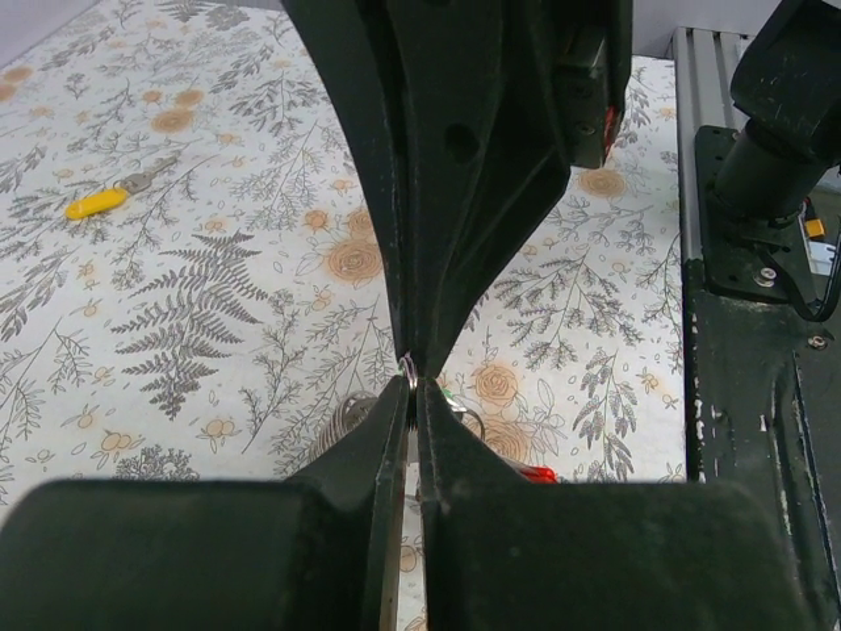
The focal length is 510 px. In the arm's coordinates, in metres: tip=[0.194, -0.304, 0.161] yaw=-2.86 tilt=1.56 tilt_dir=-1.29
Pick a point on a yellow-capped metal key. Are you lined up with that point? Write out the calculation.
Yellow-capped metal key: at (107, 200)
Spot straight below the gripper: (415, 536)
Error right in the image ≈ -0.252 m
Error up in the image ≈ 0.257 m
Image right, in the arm's axes = (cos(yaw), sin(yaw)) = (cos(-2.86), sin(-2.86)) = (-0.961, -0.278)
Image up, in the arm's axes = (-sin(yaw), cos(yaw)) = (0.278, -0.961)
Move = error right · image right + error up · image up = -0.252 · (-0.961, -0.278) + 0.257 · (0.278, -0.961) = (0.314, -0.177) m
Target = tip + move = (0.194, -0.304) + (0.314, -0.177) = (0.508, -0.481) m
Distance to move = √(0.314² + (-0.177)²) = 0.360 m
Lined up (within 0.02 m)? 0.360 ≥ 0.02, so no
